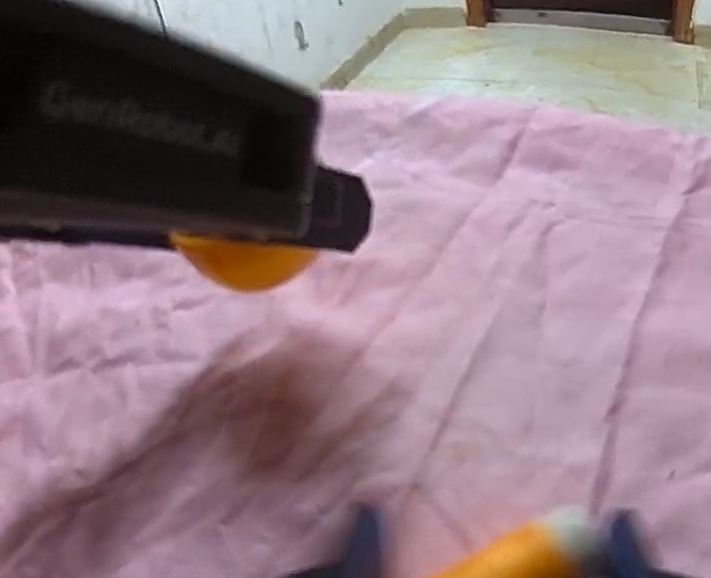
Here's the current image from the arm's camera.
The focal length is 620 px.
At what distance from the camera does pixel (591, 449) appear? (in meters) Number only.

0.128

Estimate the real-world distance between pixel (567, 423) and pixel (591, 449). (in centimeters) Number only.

0.9

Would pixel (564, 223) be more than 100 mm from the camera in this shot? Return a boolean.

True

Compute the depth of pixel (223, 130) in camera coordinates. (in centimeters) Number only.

7.1

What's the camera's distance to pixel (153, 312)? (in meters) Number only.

0.200

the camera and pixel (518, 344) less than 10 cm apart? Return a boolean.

False

